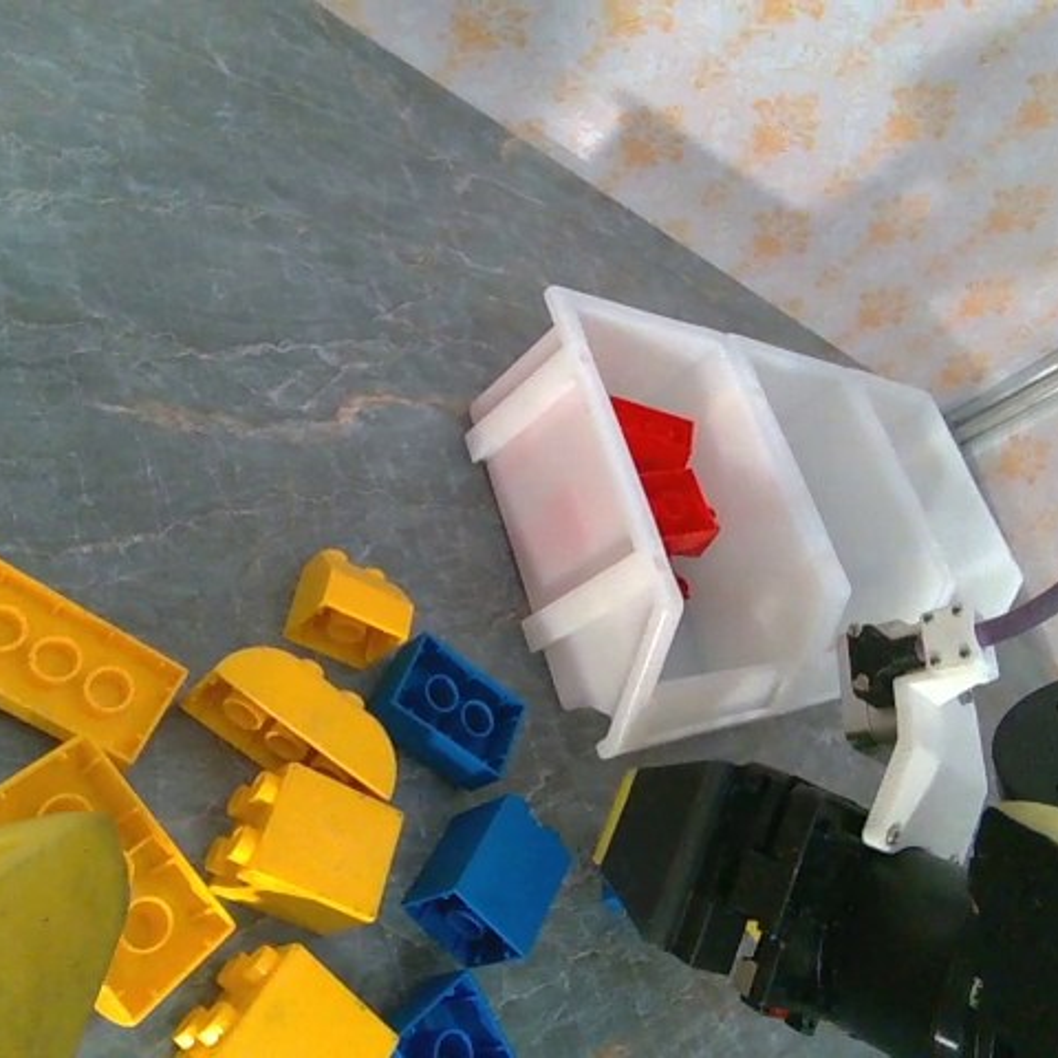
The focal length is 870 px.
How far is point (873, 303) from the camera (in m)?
0.758
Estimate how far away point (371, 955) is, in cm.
26.3
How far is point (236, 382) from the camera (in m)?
0.328
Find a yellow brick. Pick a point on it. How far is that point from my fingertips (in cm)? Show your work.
Where the fingertips would meet: at (542, 851), depth ≈ 9.4 cm
Yellow brick: at (349, 616), depth ≈ 27.7 cm
Ahead = object depth − fingertip depth = 27.7 − 9.4 = 18.3 cm
Right of the fingertips ≈ -5.9 cm
Down from the fingertips ≈ -0.8 cm
Distance = √(ahead² + right² + down²) = √(18.3² + (-5.9)² + (-0.8)²) = 19.2 cm
